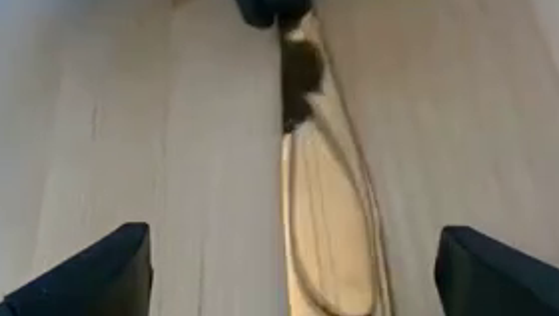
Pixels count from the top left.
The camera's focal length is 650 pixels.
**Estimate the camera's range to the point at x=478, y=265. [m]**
0.093

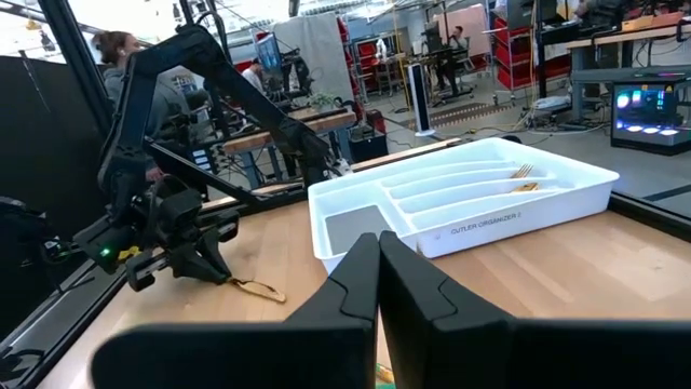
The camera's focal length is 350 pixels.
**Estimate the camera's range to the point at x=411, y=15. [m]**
4.751

